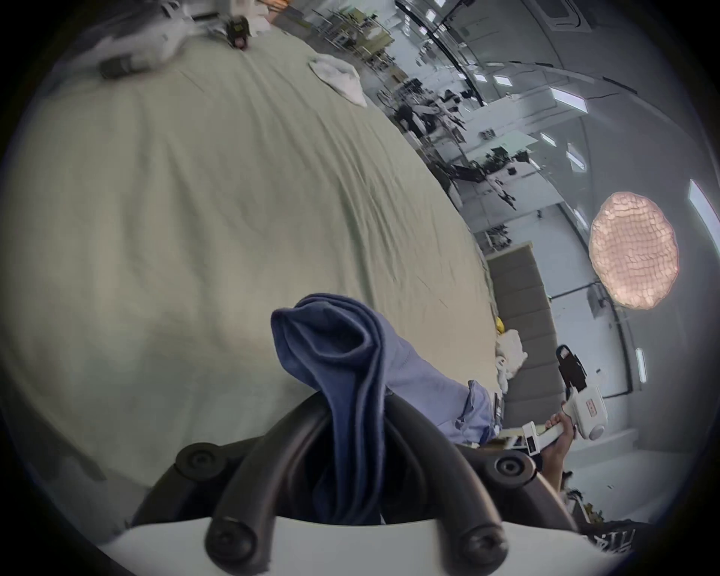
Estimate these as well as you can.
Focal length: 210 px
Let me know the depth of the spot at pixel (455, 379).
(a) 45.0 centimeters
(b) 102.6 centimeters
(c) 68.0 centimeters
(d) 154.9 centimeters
a
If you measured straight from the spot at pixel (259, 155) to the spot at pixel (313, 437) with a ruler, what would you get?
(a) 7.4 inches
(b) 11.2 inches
b
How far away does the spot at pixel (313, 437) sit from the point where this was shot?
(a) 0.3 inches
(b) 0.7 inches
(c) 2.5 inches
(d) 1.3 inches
c
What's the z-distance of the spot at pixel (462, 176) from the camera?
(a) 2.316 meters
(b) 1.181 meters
a
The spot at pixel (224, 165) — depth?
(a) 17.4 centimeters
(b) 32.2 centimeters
a
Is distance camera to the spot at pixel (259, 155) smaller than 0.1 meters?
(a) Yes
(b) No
b
